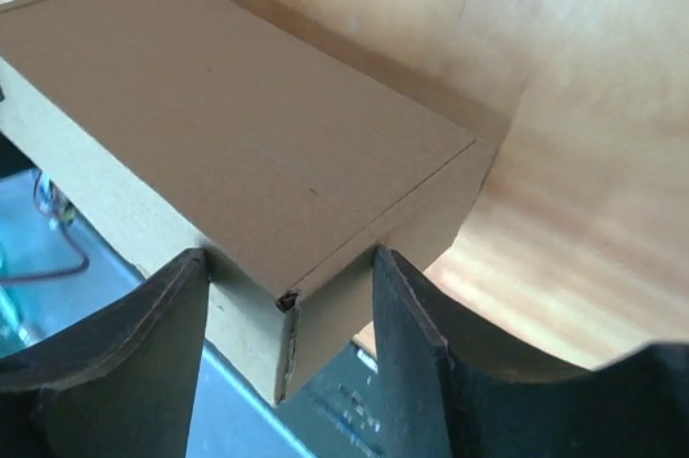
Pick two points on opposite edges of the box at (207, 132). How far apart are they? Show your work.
Actual span ≈ 10.1 cm
Endpoints: (104, 236), (299, 41)
Span in pixels = √((299 − 104)² + (236 − 41)²) = 276 px
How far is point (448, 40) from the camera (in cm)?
19.1
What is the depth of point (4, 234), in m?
0.816
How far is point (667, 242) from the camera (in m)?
0.164
